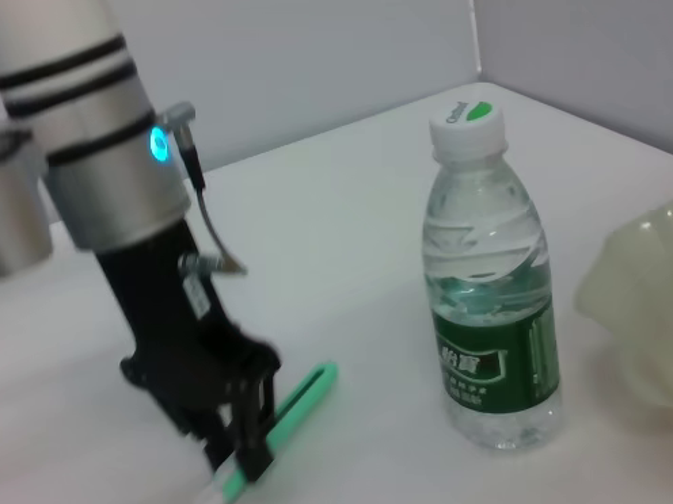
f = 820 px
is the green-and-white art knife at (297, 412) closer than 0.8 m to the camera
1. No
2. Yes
2
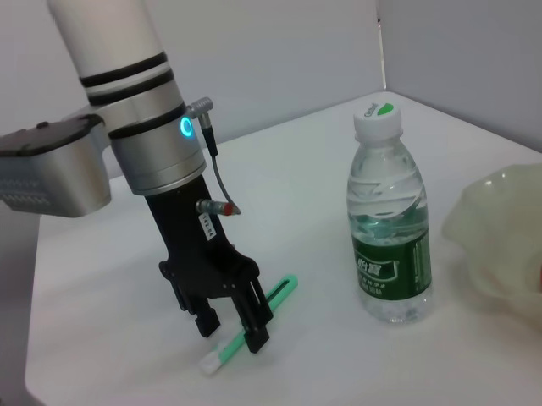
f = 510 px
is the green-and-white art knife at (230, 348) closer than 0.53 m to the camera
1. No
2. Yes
2
